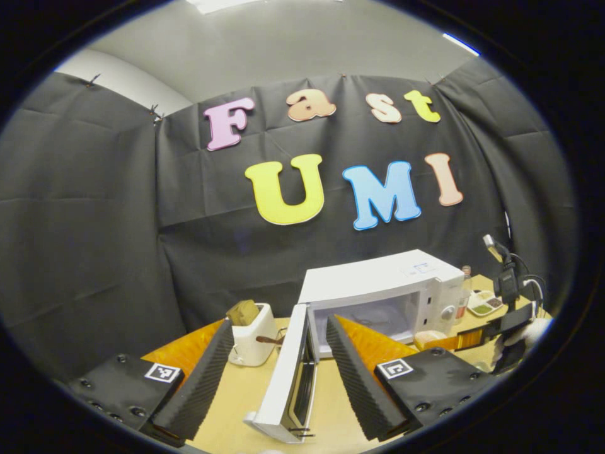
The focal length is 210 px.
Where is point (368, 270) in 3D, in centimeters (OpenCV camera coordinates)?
(20.9, 14.9, 58.8)

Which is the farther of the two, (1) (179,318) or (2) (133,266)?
(1) (179,318)

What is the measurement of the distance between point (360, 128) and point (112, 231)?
124.0 centimetres

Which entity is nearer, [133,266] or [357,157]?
[133,266]

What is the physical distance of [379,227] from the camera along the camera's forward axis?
860mm

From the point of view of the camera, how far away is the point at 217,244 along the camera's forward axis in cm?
82.4

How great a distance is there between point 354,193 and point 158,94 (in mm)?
2013

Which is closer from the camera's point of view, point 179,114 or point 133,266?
point 133,266

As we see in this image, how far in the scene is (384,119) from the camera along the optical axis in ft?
2.90

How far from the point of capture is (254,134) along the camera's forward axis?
88.9 centimetres

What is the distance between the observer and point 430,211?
85.4 centimetres

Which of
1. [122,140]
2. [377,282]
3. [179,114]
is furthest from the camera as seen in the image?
[179,114]

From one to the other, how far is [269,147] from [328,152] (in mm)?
281

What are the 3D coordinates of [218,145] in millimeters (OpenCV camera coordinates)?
(-407, -470, 878)

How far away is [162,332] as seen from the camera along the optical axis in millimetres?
616

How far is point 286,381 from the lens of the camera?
7.52 inches

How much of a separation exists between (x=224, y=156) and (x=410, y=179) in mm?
913

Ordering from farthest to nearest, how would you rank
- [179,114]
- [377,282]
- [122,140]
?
[179,114]
[122,140]
[377,282]

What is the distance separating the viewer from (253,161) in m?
0.87

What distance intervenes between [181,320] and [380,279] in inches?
36.01

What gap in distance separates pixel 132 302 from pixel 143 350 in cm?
24.8

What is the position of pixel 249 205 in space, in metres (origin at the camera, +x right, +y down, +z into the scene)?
(-0.227, -0.105, 0.847)

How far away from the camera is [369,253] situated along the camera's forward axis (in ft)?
2.82
